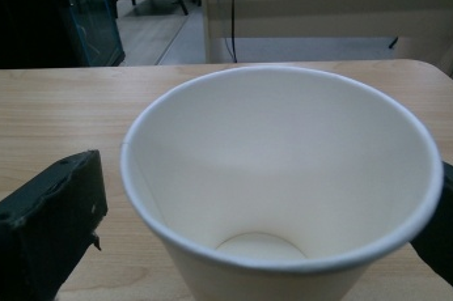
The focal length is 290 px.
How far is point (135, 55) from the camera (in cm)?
211.9
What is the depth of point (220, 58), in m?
1.459
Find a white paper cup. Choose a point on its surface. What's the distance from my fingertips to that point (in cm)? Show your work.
Where the fingertips would meet: at (243, 160), depth ≈ 11.2 cm
White paper cup: at (280, 183), depth ≈ 12.5 cm
Forward = object depth - fingertip depth = 12.5 - 11.2 = 1.3 cm
Right of the fingertips ≈ 1.8 cm
Down from the fingertips ≈ 1.1 cm
Straight-line distance = √(forward² + right² + down²) = √(1.3² + 1.8² + 1.1²) = 2.5 cm
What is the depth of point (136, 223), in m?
0.160
